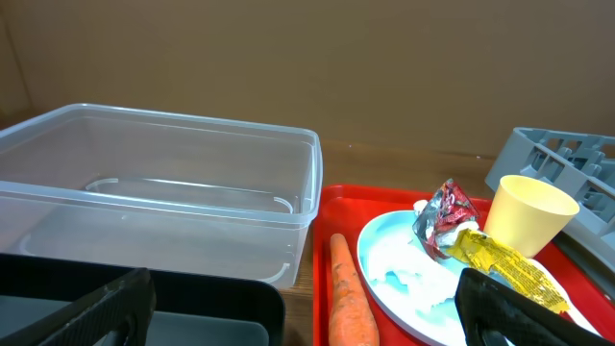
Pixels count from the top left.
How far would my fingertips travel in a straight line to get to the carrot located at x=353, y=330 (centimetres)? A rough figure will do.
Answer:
16 cm
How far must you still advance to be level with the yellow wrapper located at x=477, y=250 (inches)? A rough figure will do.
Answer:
7 in
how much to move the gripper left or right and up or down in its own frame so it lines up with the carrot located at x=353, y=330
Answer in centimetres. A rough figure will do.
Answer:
Right 3 cm and down 13 cm
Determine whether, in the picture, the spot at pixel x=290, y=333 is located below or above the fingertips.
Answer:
Below
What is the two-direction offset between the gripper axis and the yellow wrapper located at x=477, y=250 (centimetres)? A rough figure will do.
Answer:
Right 18 cm and down 14 cm
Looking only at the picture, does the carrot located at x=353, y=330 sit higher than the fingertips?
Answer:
No
